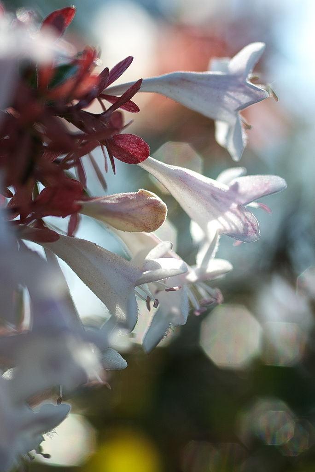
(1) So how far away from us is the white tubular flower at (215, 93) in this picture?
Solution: 7.9cm.
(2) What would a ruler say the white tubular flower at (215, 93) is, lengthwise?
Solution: 1.8cm.
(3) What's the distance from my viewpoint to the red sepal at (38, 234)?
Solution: 6.5cm.
